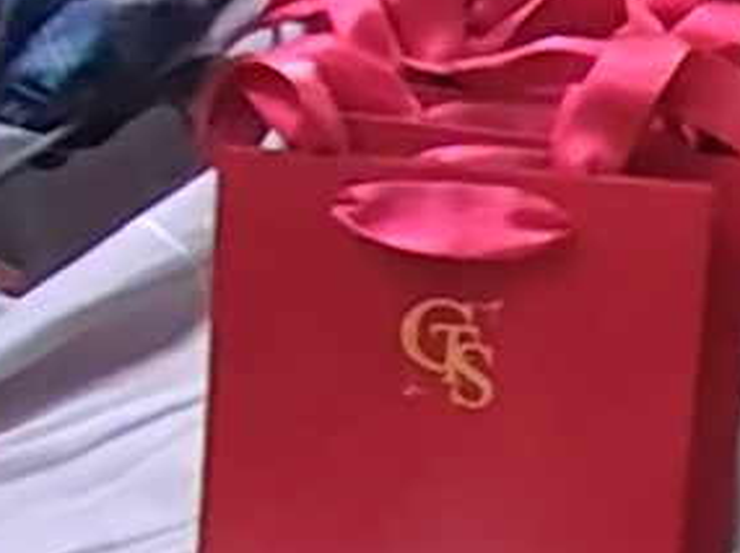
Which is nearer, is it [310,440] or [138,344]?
[310,440]

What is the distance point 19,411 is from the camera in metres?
0.523

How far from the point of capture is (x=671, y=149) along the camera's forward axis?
42.4 cm

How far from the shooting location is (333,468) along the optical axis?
1.462 feet

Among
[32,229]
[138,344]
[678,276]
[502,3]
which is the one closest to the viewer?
[678,276]

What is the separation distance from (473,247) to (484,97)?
0.061 meters

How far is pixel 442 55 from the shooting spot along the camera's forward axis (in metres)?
0.460

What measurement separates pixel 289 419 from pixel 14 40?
0.891 feet

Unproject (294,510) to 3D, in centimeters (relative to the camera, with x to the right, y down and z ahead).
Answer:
(-2.2, 6.9, 45.0)

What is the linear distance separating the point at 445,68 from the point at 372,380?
0.098 metres

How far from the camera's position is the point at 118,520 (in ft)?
1.593

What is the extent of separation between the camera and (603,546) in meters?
0.423

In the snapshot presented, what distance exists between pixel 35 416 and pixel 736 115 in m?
0.254

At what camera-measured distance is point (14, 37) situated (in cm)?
64.4

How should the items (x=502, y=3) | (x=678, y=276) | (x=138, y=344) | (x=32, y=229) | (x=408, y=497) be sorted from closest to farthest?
1. (x=678, y=276)
2. (x=408, y=497)
3. (x=502, y=3)
4. (x=138, y=344)
5. (x=32, y=229)

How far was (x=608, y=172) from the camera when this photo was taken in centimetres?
40.9

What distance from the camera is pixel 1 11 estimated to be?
2.101 ft

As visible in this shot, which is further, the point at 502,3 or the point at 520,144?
the point at 502,3

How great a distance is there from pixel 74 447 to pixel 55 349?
4.1cm

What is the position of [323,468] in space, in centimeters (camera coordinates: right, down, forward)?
(-1.4, 5.6, 44.7)

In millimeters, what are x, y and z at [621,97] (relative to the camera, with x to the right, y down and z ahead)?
(70, -50, 417)

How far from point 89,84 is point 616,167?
1.027ft

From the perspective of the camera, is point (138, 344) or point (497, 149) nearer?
point (497, 149)
